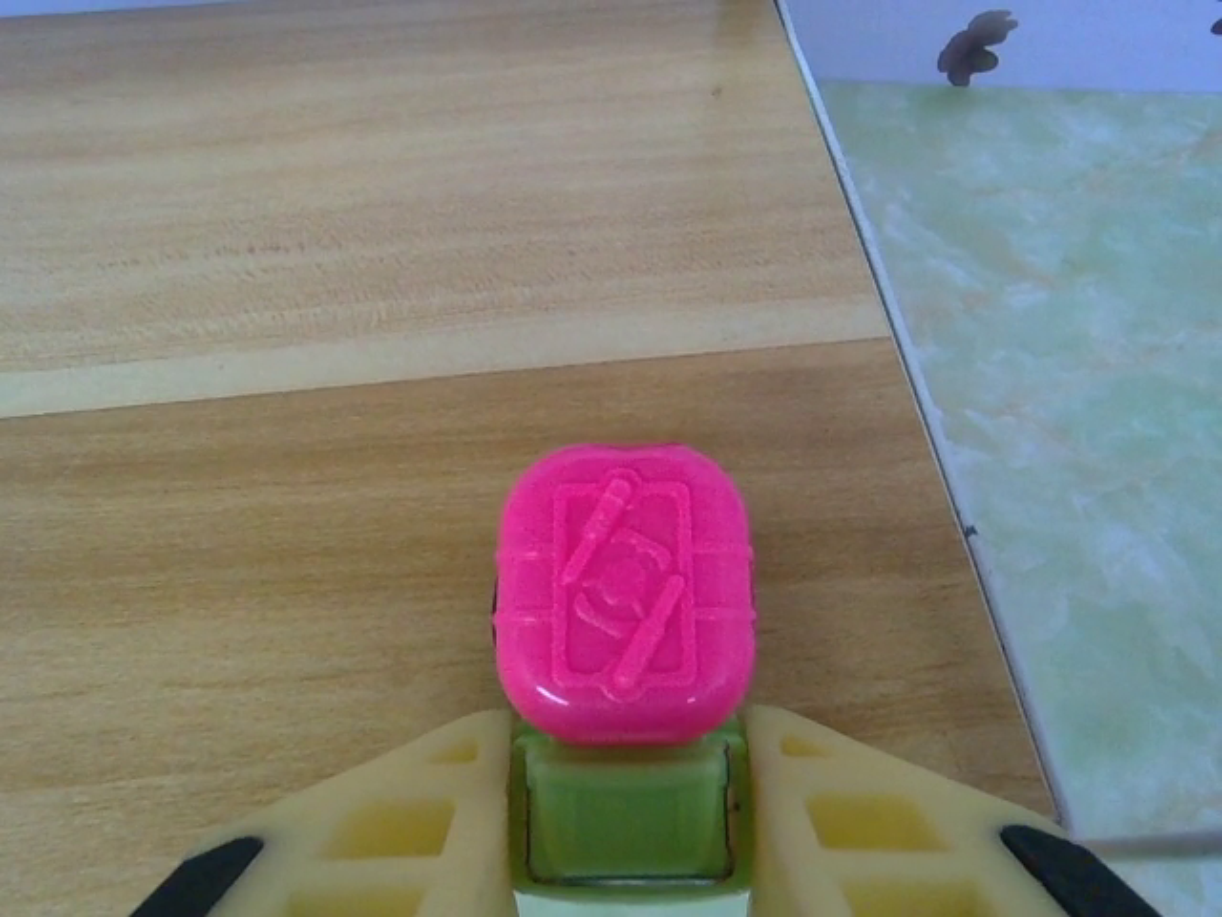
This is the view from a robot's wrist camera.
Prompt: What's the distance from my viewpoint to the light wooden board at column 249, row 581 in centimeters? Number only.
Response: 11.1

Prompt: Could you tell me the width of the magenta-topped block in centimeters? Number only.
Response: 2.5

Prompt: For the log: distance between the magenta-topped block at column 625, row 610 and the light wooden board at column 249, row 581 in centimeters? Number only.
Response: 7.0

